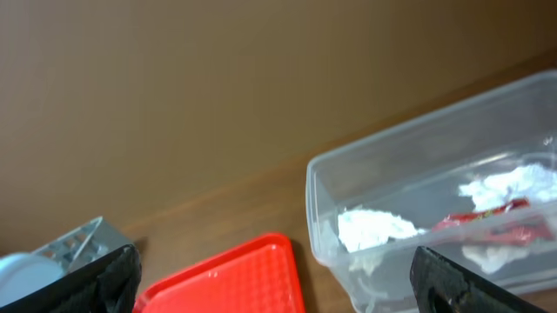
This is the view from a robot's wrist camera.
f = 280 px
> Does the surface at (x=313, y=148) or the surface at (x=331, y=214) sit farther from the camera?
Between the surface at (x=313, y=148) and the surface at (x=331, y=214), the more distant from the lens is the surface at (x=313, y=148).
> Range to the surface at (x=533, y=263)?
From the lens, the surface at (x=533, y=263) is about 10.4 inches away.
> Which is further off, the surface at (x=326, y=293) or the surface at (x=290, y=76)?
Comparing the surface at (x=326, y=293) with the surface at (x=290, y=76), the object at greater depth is the surface at (x=290, y=76).
